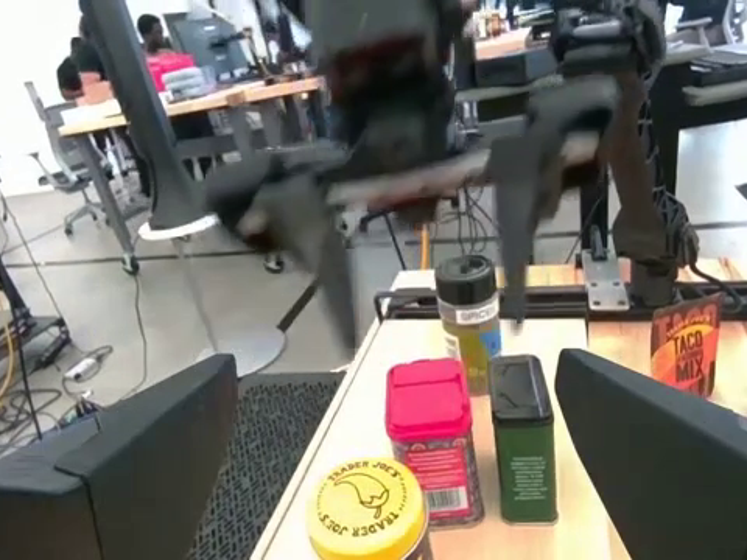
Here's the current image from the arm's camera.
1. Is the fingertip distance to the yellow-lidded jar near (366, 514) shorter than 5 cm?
No
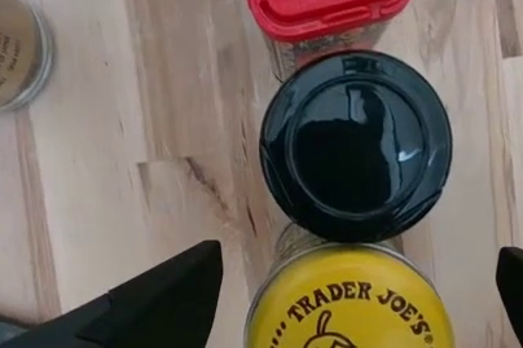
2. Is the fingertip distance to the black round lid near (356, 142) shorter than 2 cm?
No
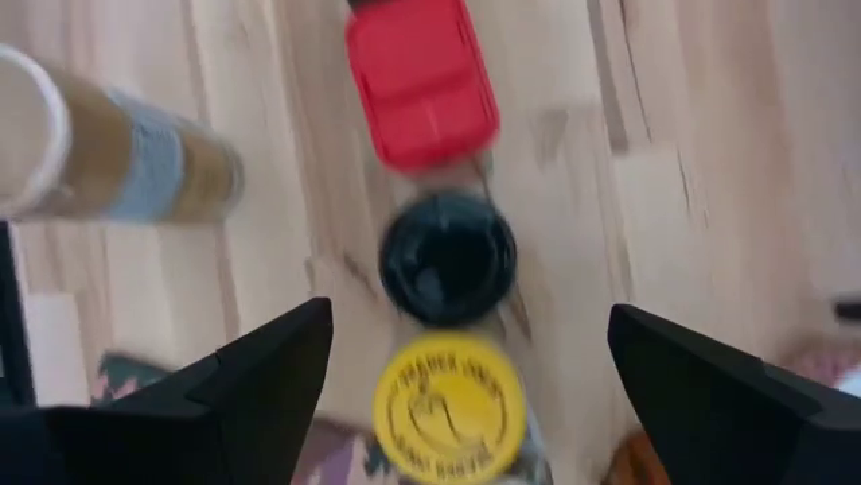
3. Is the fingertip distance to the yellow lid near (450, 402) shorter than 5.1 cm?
Yes
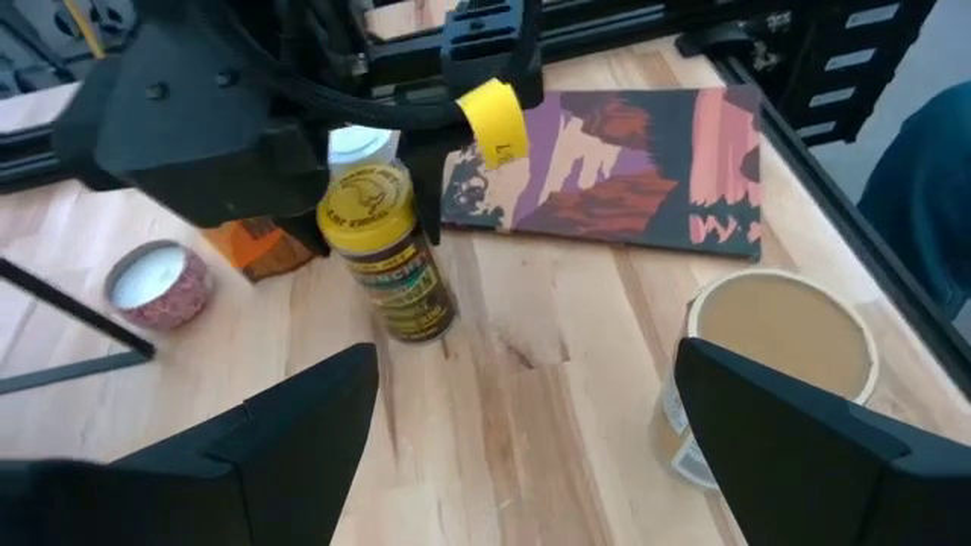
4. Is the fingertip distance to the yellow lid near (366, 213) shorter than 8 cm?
No
